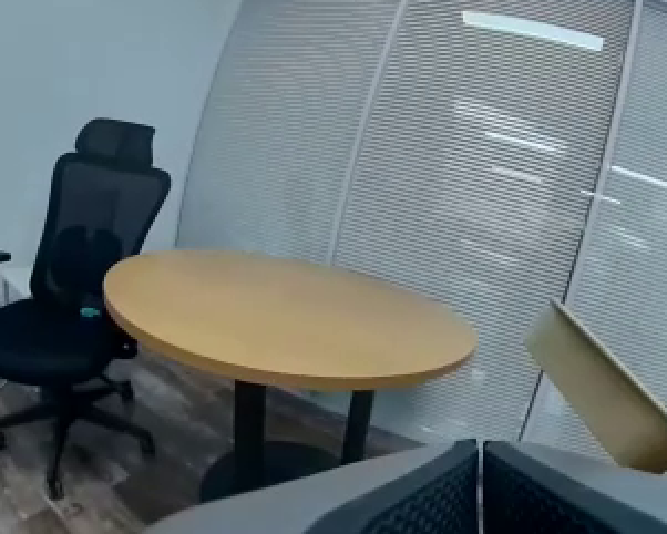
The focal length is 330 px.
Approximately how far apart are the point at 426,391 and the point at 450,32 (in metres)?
1.782

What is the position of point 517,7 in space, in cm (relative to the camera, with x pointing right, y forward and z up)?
(76.7, 126.7, 133.1)

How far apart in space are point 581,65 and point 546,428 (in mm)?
1774

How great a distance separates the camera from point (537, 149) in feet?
4.068

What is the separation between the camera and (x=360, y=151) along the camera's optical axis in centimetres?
163.4

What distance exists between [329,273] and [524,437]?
3.866ft

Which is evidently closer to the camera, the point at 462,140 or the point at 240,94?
the point at 462,140

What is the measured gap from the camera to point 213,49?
6.789 feet

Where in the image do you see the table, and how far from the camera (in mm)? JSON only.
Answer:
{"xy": [282, 326], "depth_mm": 718}

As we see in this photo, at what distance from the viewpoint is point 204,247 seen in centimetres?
210.7

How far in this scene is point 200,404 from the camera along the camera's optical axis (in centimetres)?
165.1

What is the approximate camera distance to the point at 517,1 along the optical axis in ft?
4.154

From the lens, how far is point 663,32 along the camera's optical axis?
902 mm

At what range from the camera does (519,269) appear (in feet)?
4.218

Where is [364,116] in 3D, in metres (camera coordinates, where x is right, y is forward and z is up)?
(0.115, 1.623, 0.739)

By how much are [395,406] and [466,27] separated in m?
1.927

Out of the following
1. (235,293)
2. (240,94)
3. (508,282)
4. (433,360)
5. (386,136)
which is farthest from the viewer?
(240,94)

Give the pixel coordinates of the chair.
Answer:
(69,306)

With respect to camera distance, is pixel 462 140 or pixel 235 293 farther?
pixel 462 140
